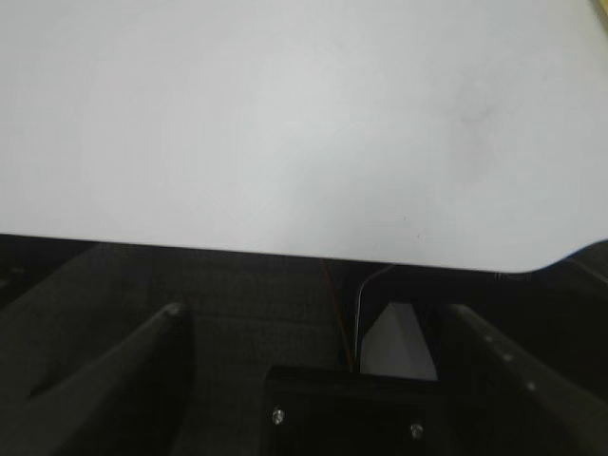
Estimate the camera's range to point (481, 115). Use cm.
27.2
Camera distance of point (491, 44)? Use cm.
26.5
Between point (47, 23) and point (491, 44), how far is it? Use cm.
25.7
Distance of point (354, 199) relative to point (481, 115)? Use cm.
8.8
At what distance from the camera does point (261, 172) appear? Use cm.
27.8
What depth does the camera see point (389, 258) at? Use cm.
27.9
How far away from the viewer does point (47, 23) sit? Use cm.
27.5
